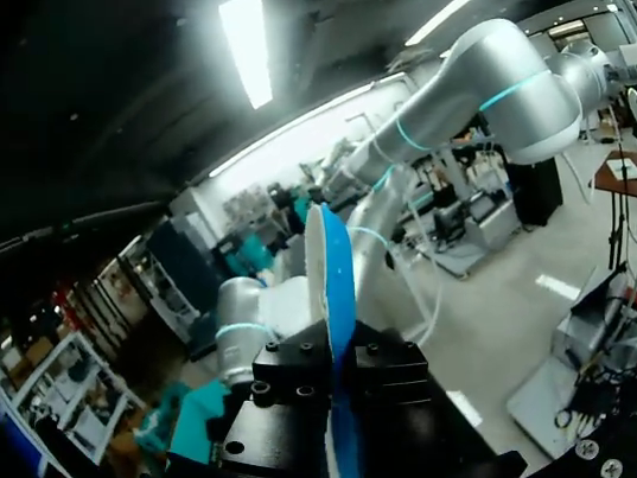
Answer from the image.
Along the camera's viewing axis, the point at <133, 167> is 10 feet out.
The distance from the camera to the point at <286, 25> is 7 feet.
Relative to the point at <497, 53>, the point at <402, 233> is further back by 4 feet.
